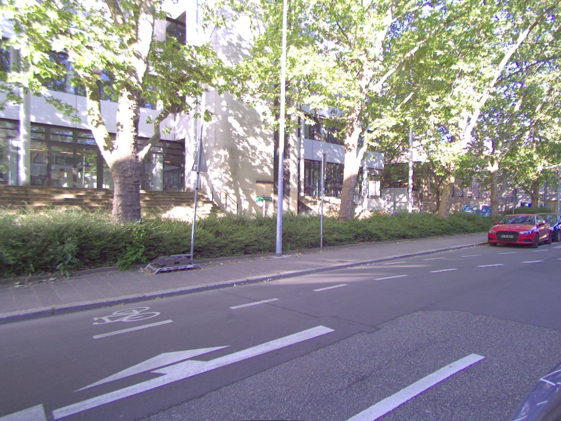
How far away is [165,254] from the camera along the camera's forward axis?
335 inches

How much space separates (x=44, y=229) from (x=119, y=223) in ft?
5.29

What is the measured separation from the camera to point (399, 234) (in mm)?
15569

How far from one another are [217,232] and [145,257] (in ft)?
9.15

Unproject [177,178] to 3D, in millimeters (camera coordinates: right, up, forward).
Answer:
(-7269, 2185, 24332)

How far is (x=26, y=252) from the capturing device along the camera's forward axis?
659 centimetres

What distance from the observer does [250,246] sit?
10191 millimetres

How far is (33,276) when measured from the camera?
660 cm

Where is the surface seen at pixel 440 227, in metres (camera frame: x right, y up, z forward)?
(8.34, -0.84, 18.39)

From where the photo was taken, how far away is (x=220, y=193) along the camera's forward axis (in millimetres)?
18999

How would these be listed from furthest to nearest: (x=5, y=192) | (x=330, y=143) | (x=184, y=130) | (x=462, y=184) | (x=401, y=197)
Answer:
1. (x=462, y=184)
2. (x=401, y=197)
3. (x=330, y=143)
4. (x=184, y=130)
5. (x=5, y=192)

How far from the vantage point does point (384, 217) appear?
16.9 meters

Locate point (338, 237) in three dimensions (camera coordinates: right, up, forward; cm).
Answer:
(212, -93, 1276)

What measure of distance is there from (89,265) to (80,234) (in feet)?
2.37

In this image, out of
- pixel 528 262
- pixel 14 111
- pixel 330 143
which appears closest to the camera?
pixel 528 262

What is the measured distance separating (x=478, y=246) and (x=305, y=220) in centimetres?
744

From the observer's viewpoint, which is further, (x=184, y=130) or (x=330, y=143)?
(x=330, y=143)

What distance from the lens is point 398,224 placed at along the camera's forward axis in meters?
16.1

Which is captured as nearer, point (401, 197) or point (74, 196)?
point (74, 196)

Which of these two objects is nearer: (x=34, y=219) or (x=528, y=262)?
(x=34, y=219)

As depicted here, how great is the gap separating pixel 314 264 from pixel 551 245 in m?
12.1

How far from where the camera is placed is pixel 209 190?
19047 millimetres

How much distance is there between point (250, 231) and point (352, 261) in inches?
126
